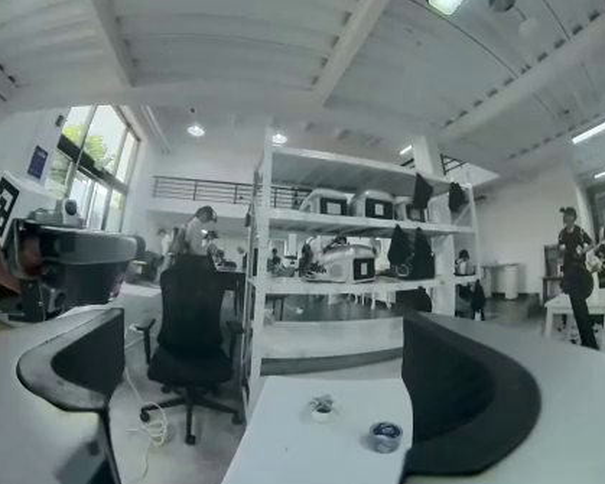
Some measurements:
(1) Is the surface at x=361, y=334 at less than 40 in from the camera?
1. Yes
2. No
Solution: 2
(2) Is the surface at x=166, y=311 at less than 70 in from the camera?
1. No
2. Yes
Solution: 2
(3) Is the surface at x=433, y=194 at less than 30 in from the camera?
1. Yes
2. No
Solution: 2
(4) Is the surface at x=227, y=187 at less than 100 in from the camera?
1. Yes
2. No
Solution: 2
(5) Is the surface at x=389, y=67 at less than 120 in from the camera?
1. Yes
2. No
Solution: 1
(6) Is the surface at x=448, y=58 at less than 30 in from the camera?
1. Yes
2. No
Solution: 2
